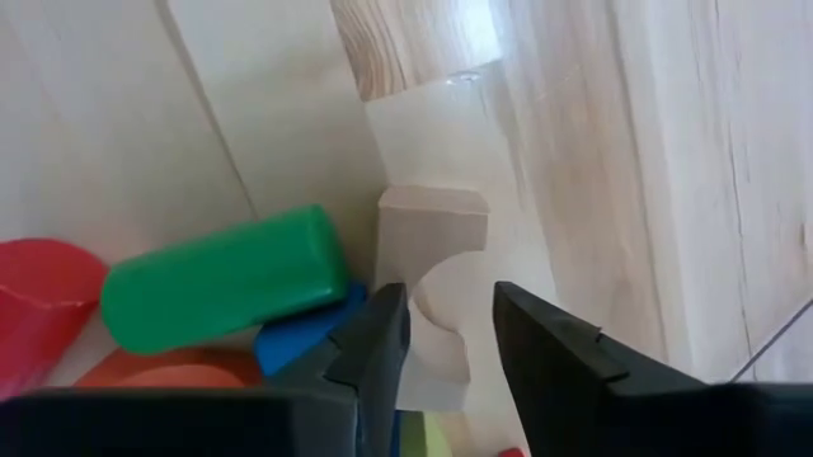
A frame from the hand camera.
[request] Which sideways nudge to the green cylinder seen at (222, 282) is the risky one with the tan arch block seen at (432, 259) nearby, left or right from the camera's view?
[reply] right
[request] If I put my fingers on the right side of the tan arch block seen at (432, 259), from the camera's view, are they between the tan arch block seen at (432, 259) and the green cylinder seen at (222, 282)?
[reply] no
